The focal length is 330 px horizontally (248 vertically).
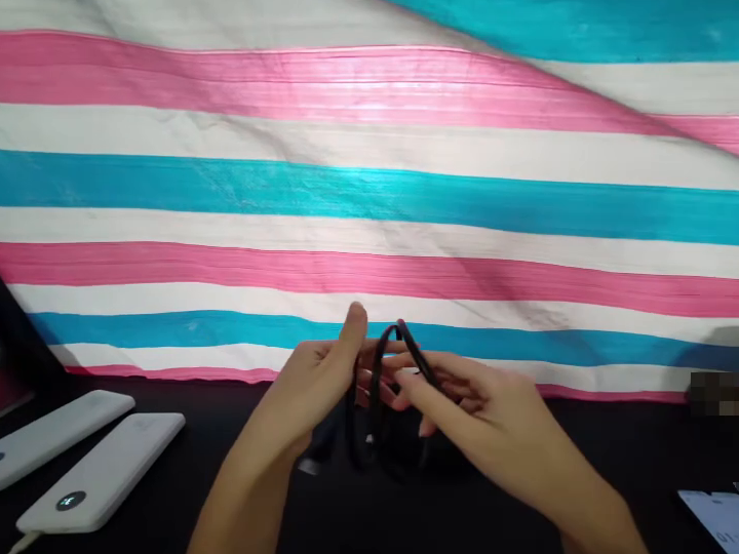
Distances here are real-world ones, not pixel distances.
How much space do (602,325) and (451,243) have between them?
0.978 feet

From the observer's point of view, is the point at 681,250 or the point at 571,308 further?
the point at 571,308

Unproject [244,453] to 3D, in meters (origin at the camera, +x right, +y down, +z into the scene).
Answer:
(-0.070, 0.133, 0.189)

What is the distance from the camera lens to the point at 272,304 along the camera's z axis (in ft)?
1.689

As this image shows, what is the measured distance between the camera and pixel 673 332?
0.458 meters

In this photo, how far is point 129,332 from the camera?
612mm

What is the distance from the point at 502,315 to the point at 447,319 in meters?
0.082

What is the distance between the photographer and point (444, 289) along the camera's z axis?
44.5cm

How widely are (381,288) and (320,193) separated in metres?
0.180

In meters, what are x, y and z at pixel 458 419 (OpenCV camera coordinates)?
(0.053, 0.111, 0.185)

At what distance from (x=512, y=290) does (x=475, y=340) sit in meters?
0.133

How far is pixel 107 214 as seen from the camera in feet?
1.544

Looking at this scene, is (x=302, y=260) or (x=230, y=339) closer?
(x=302, y=260)

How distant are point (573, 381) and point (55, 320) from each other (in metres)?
0.916

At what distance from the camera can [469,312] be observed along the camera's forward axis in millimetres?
463

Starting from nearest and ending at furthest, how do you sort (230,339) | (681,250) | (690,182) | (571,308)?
(690,182), (681,250), (571,308), (230,339)

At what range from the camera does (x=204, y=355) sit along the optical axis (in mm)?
618

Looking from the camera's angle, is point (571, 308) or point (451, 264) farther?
point (571, 308)

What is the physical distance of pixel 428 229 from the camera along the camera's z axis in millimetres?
422

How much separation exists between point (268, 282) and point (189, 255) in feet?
0.394

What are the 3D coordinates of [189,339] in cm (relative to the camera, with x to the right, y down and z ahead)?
(-31.3, 14.6, 60.3)

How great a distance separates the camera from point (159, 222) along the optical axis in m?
0.468

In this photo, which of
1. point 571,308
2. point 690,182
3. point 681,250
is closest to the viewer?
point 690,182
